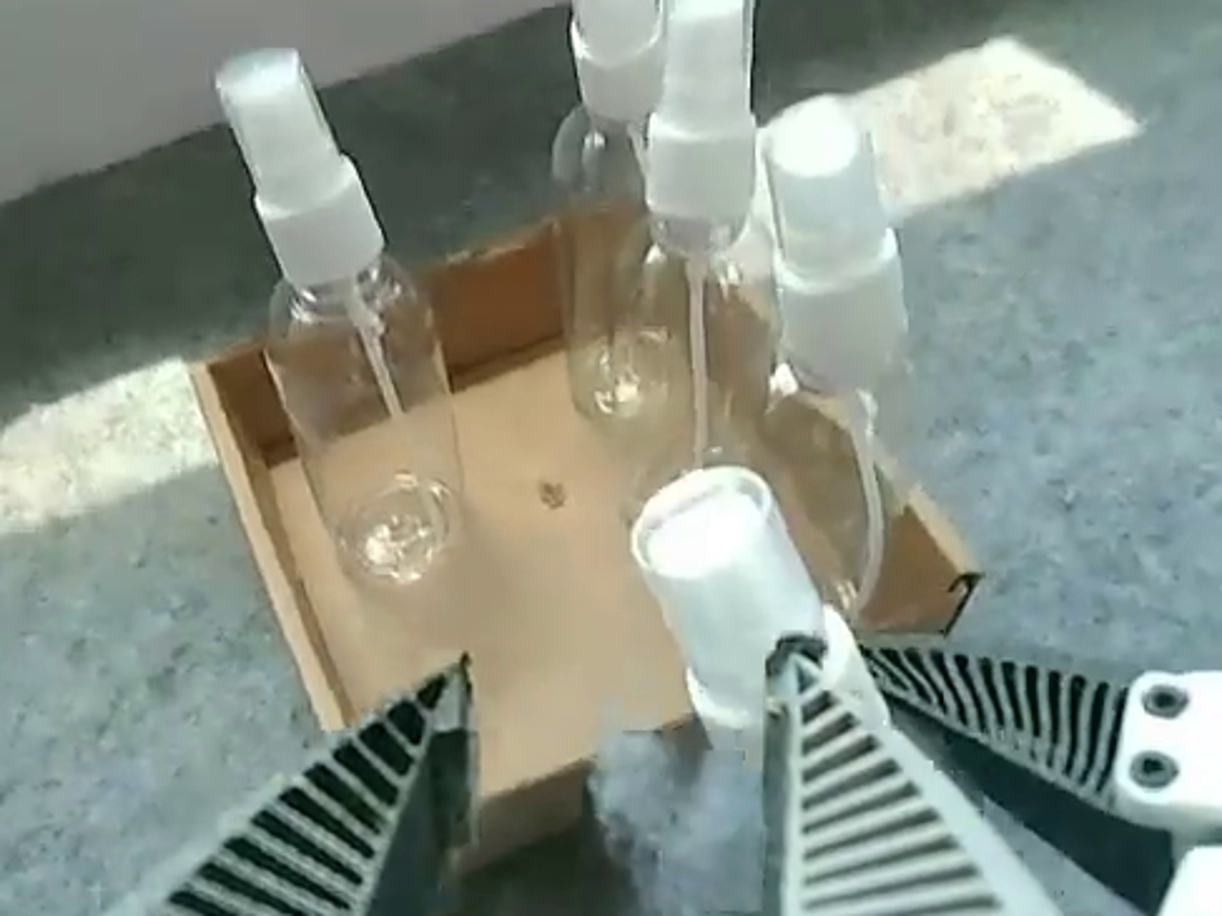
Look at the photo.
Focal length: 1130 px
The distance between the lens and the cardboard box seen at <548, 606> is 12.3 in.
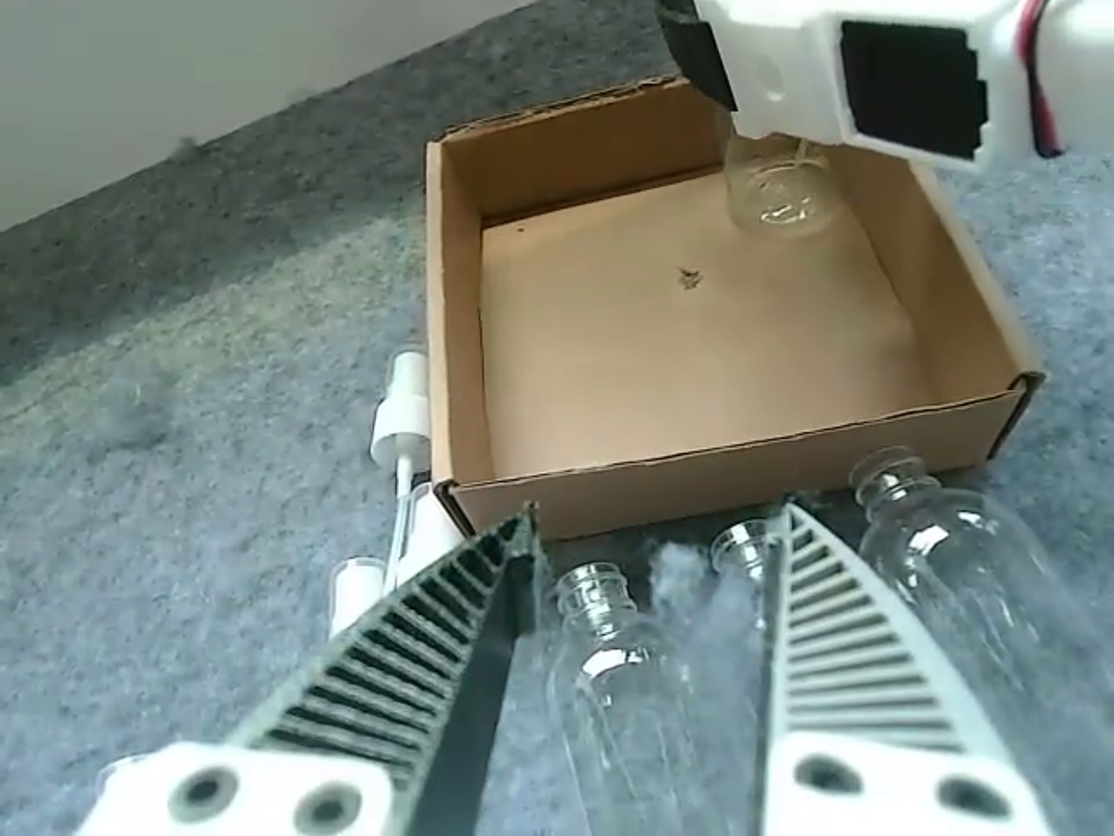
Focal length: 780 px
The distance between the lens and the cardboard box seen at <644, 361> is 10.3 in.
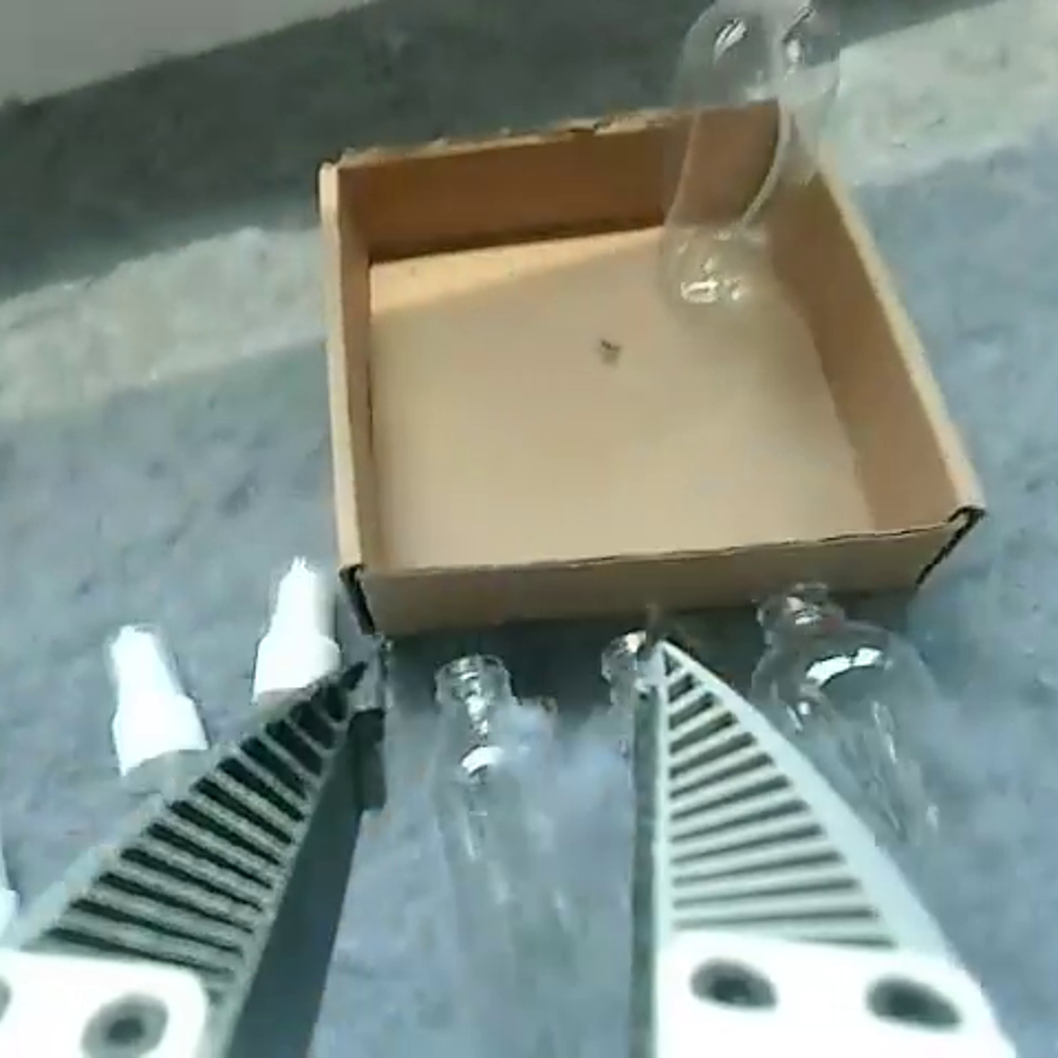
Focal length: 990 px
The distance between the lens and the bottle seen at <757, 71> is 10.0 in.
